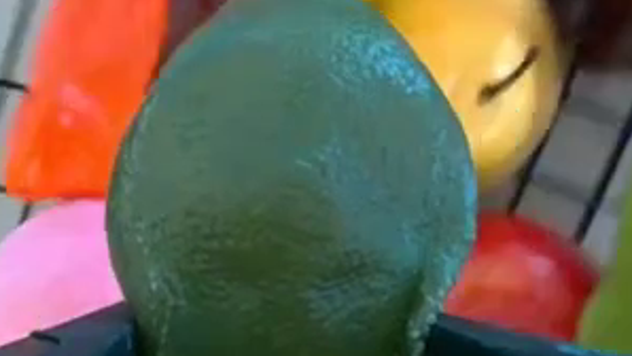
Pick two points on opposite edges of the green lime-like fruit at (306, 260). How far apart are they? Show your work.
Physical span ~ 4.6 cm
Opposite edges: (109, 200), (442, 302)
Span in pixels = sqrt((442 - 109)**2 + (302 - 200)**2) = 348 px
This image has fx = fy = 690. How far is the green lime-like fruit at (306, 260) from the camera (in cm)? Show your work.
Depth = focal length * physical span / span in pixels = 690 * 4.6 / 348 = 9.1 cm
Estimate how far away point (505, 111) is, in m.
0.171
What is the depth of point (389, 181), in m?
0.087
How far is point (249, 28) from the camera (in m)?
0.090
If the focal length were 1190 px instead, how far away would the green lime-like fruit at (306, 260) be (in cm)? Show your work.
Depth = focal length * physical span / span in pixels = 1190 * 4.6 / 348 = 15.7 cm
